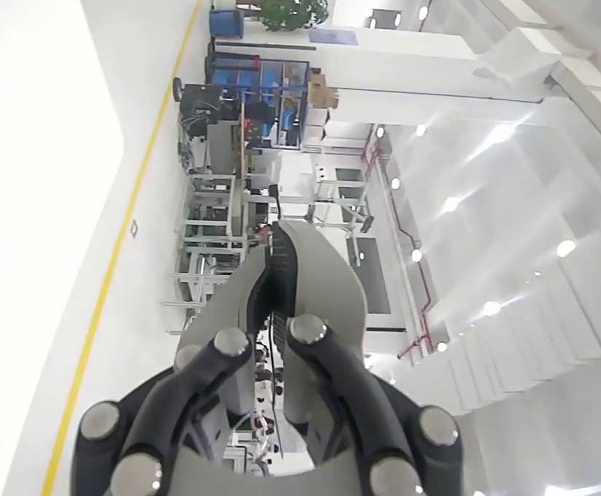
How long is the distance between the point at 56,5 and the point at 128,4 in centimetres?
244.4

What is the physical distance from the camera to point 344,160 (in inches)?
307.36

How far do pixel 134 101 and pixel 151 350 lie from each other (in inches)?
87.98

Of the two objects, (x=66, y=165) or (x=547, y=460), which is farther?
(x=547, y=460)

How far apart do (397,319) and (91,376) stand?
6.291m

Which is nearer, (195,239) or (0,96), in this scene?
(0,96)

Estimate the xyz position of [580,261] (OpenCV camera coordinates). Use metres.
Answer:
(2.742, 0.131, 3.632)

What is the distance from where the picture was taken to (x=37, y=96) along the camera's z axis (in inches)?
17.27

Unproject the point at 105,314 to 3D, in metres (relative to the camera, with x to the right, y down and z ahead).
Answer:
(-1.272, 0.448, 2.179)

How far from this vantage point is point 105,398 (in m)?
2.207

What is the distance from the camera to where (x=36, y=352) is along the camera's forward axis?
0.463 meters

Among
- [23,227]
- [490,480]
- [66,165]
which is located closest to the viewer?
[23,227]

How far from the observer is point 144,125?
278.1cm

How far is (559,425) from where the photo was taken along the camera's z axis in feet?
13.365

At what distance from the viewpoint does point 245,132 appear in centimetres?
428.8

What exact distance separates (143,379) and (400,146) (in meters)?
6.205

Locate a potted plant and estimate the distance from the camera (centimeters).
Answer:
(292, 9), 540.2 centimeters

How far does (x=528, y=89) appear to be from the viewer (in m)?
4.516
